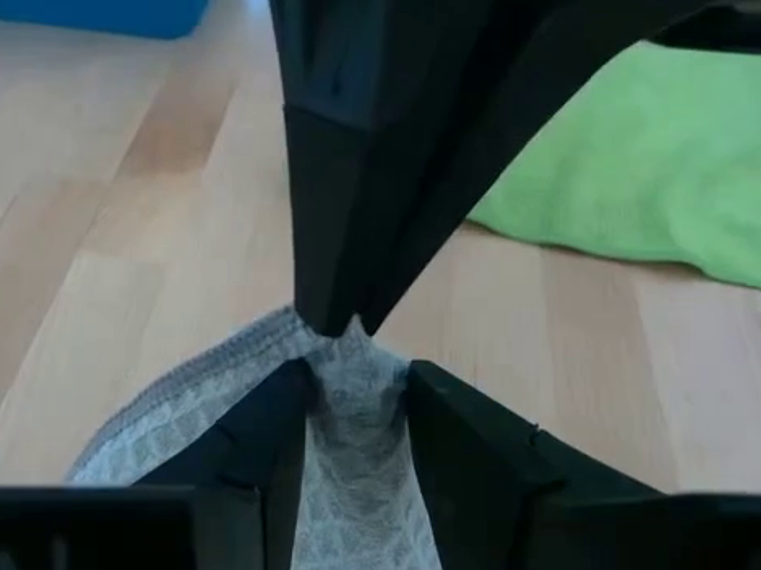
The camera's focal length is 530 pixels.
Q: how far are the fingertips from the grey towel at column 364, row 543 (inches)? about 1.6 inches
